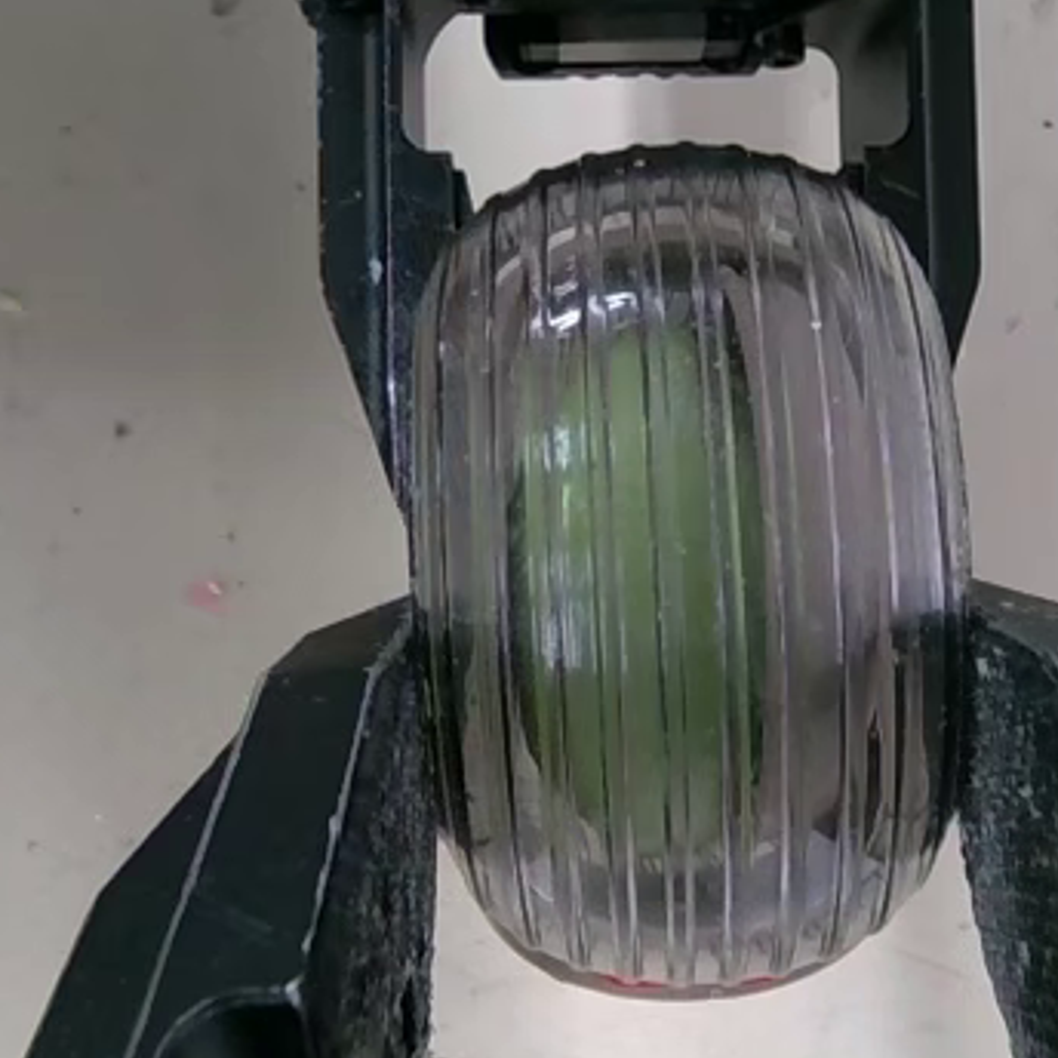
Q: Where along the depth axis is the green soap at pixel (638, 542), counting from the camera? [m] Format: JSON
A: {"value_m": 0.086}
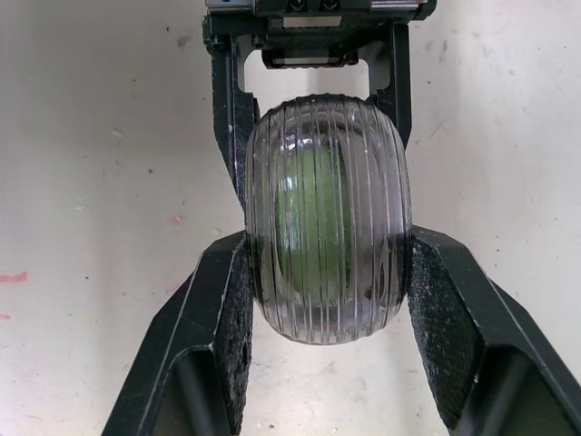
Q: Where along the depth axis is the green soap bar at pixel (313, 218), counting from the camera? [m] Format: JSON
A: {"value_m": 0.085}
